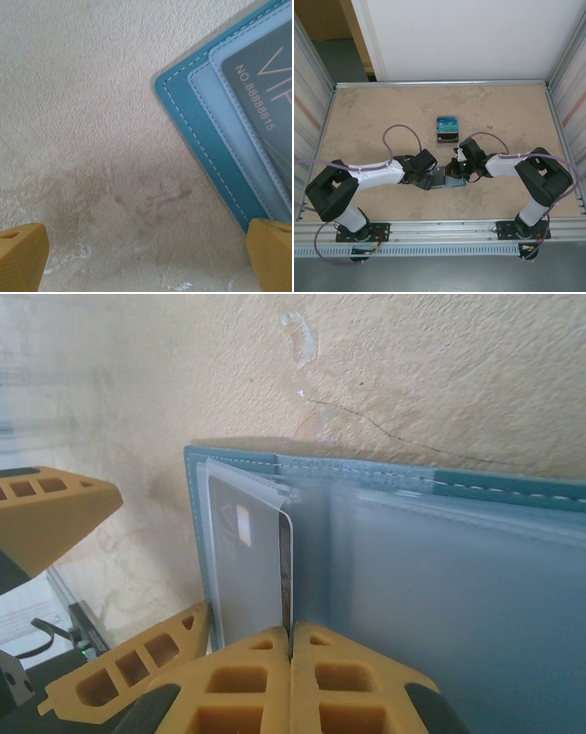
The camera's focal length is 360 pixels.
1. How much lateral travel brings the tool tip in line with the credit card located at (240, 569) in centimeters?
1.9 to the left
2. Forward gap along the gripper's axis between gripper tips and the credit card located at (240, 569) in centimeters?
3.9
